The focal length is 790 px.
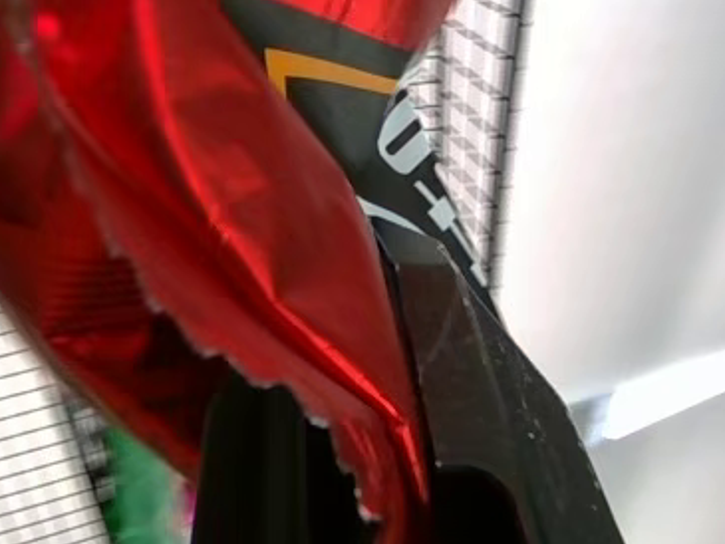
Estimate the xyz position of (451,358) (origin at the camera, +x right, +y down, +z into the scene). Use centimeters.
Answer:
(0.8, 0.7, 7.0)

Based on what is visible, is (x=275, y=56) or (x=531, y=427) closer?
(x=531, y=427)

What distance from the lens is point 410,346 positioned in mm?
72

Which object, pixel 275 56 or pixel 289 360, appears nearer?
pixel 289 360

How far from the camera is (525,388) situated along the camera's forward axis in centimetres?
7.1

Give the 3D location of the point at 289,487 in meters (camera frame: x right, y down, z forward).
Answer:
(-0.006, 0.017, 0.064)

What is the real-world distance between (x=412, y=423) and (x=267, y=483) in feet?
0.042

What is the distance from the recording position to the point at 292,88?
9.8cm

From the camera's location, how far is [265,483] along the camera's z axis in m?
0.064

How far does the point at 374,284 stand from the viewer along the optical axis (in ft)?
0.239

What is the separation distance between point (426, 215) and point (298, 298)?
0.045m

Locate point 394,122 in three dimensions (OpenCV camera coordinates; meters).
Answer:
(0.004, -0.020, 0.106)

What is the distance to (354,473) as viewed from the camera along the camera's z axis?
0.066 metres

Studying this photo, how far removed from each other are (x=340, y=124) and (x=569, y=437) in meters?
0.048

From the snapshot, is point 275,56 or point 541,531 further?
point 275,56

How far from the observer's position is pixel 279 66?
0.097 m

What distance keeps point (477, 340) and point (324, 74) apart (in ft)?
0.144

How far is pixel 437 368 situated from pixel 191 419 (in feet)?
0.102

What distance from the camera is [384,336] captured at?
70mm

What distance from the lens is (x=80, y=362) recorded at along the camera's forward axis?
92 millimetres
